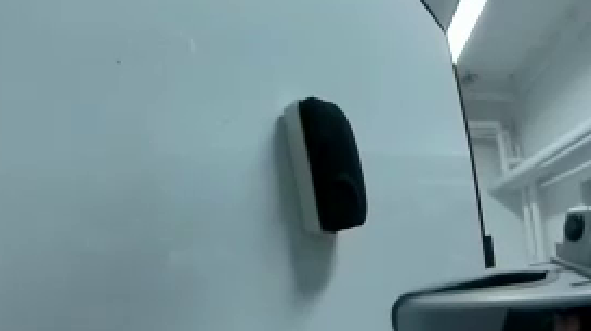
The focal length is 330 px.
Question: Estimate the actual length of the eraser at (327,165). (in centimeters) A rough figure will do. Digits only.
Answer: 10

